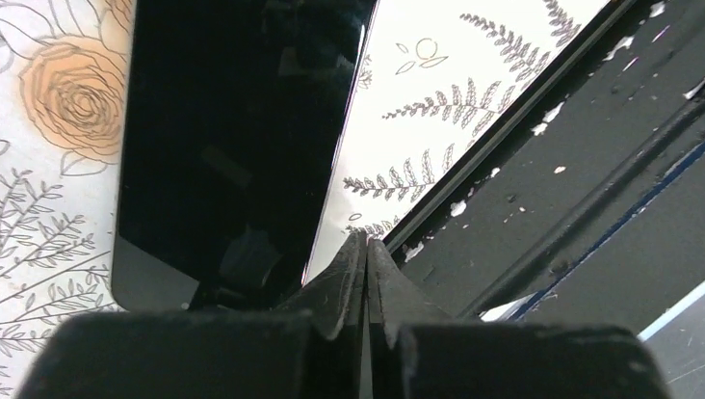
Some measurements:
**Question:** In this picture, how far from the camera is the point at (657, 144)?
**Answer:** 6.3 in

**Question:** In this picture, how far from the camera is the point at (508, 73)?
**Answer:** 5.8 in

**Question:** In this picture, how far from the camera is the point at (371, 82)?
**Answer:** 5.7 in

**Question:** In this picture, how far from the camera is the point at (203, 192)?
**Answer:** 5.9 in

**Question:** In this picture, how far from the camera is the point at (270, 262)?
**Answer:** 6.5 in

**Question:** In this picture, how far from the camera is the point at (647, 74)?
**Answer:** 5.9 in

